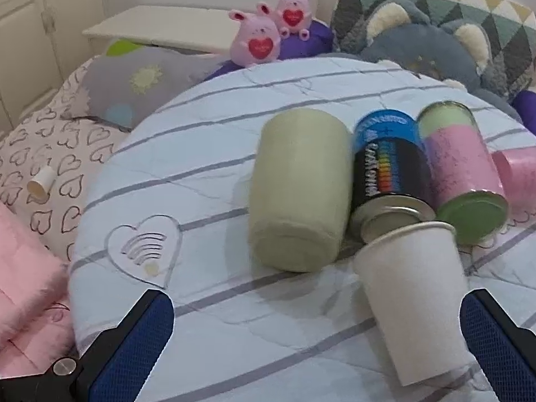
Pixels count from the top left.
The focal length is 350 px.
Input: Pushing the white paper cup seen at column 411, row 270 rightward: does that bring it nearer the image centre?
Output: no
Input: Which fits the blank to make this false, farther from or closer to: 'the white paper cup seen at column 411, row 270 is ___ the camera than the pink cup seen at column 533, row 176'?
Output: farther from
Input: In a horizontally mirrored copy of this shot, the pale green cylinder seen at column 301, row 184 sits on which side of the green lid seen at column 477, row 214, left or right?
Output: right
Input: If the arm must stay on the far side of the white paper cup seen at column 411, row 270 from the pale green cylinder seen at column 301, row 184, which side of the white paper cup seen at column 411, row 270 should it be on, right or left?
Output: right
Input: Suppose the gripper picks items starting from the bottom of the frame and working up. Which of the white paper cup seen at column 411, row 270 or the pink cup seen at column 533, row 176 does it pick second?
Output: the pink cup
